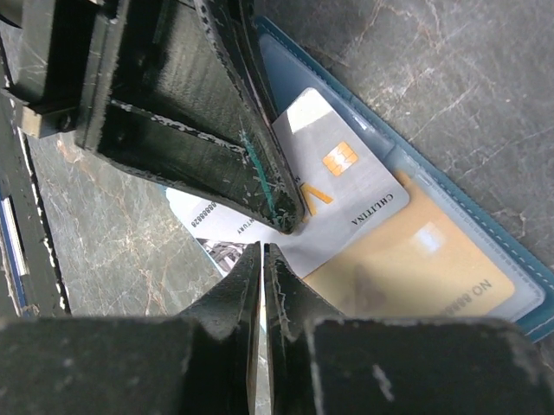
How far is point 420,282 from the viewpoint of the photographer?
12.5cm

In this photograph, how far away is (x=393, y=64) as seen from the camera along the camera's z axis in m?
0.140

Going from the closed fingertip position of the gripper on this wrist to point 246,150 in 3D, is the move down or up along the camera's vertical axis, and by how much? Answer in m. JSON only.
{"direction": "up", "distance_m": 0.038}

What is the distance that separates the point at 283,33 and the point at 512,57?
0.275 ft

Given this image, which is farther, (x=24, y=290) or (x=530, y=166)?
(x=24, y=290)

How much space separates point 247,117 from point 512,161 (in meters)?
0.088

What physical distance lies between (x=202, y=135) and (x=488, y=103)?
3.83 inches

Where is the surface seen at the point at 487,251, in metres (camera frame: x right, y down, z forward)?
(0.064, 0.013, 0.115)

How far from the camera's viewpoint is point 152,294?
0.717ft

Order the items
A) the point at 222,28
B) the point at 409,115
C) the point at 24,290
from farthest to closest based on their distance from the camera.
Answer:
the point at 24,290, the point at 409,115, the point at 222,28

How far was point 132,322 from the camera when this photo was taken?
3.3 cm

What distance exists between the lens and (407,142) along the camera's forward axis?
0.138 meters

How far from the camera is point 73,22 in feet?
0.370

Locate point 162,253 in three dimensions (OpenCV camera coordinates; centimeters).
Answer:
(-6.6, 2.6, 21.2)

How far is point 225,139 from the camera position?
13.5cm

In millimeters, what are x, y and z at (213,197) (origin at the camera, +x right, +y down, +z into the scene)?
(-25, -4, 144)

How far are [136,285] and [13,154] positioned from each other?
0.181m

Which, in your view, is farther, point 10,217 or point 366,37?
point 10,217

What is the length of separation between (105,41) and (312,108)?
0.071 m

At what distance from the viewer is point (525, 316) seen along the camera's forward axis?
0.380 feet

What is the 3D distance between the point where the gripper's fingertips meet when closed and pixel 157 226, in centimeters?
9.0

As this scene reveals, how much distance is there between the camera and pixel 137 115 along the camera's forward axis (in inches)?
5.41

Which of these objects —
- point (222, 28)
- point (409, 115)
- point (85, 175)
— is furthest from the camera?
point (85, 175)

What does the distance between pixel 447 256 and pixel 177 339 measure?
108 mm

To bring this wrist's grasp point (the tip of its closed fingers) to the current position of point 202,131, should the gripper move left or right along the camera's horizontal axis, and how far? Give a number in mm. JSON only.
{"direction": "left", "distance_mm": 21}

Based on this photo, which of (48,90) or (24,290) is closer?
(48,90)

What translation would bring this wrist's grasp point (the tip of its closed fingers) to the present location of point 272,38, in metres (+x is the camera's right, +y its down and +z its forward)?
(0.004, -0.087, 0.004)
